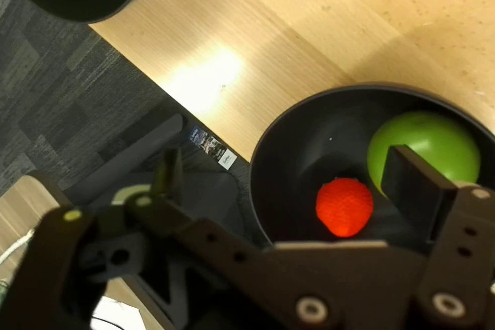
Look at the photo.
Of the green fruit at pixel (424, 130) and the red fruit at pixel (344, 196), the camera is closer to the green fruit.
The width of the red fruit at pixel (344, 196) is 4.4 cm.
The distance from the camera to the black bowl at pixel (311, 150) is 30.1 cm.
